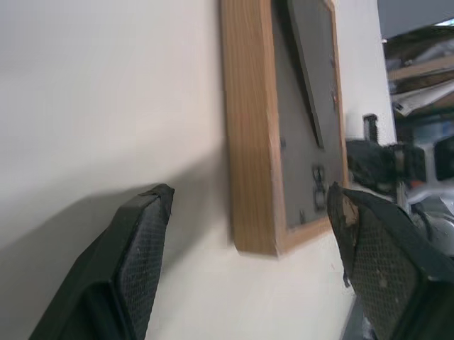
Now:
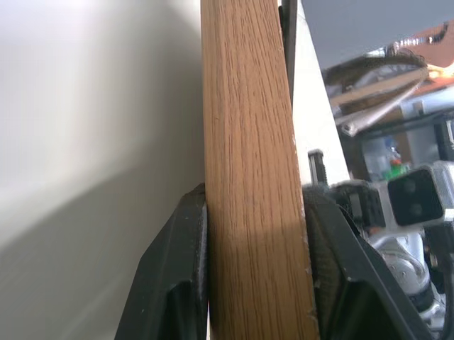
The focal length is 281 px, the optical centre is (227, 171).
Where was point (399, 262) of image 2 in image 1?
[443, 223]
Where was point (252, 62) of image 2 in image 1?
moved
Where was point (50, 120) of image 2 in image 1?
[151, 12]
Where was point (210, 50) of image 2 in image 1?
moved
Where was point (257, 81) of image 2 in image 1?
moved
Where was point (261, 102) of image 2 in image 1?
moved
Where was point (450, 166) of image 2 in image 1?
out of view
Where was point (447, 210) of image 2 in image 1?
out of view
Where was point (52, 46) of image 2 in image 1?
out of view
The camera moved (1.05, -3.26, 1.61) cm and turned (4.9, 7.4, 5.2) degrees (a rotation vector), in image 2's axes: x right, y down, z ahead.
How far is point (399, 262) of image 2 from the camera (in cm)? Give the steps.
Match in image 1: (443, 223)
Lens distortion: too large to triangulate
Estimated depth ≈ 28.4 cm
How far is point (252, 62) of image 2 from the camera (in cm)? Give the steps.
Match in image 1: it moved, so can't triangulate
Estimated depth ≈ 8.9 cm
